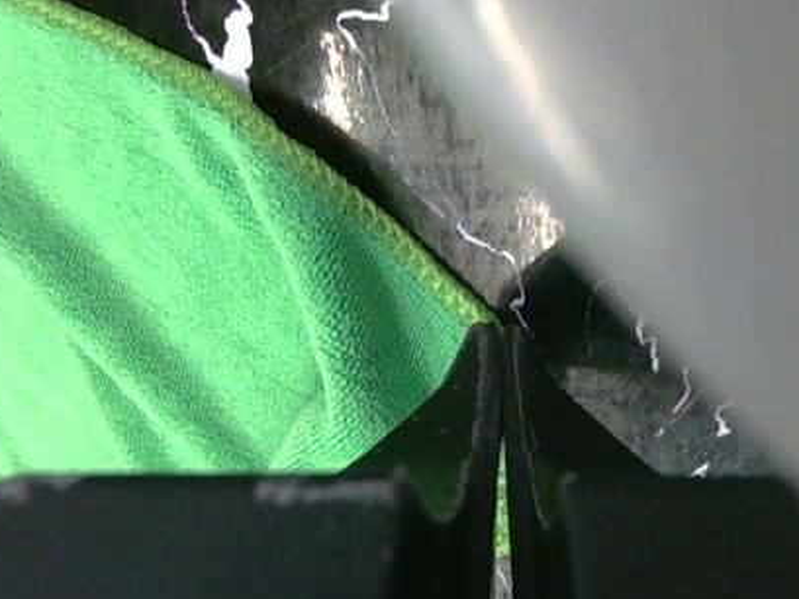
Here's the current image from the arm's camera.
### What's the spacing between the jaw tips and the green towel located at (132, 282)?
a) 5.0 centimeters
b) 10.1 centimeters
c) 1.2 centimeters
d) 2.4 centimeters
b

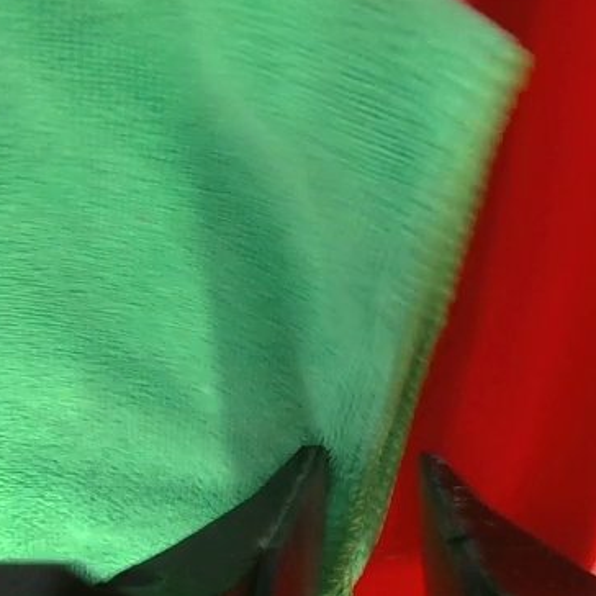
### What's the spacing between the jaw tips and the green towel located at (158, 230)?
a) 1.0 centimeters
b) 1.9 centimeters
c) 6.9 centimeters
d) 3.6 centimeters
c

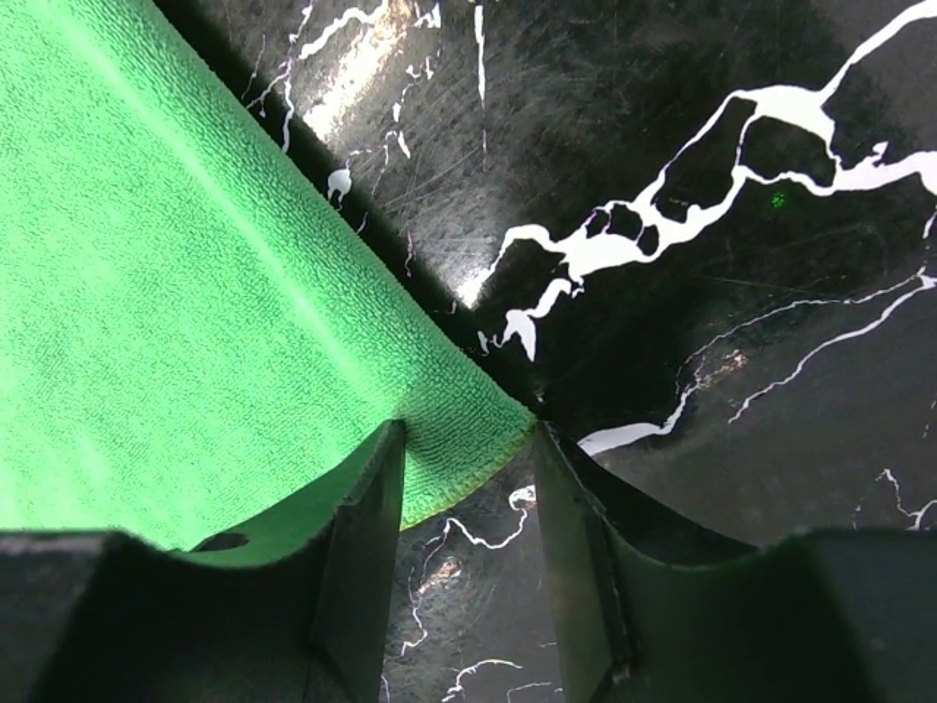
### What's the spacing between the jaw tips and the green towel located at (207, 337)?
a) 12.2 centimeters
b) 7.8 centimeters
b

